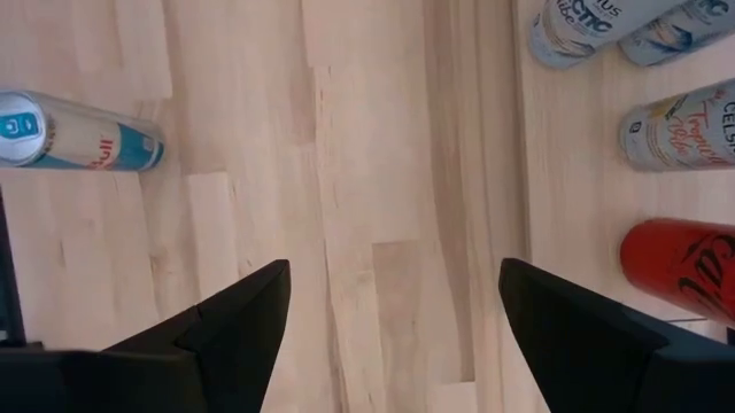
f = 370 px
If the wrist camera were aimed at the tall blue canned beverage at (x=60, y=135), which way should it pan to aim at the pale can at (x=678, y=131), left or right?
Right
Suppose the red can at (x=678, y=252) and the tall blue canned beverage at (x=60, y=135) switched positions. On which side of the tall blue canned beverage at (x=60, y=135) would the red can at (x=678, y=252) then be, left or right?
Left
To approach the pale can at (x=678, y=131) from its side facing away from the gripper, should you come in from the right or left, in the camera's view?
Right
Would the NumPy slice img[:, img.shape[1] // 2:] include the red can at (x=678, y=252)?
Yes
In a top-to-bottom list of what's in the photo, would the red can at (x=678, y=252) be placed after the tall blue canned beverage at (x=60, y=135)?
Yes
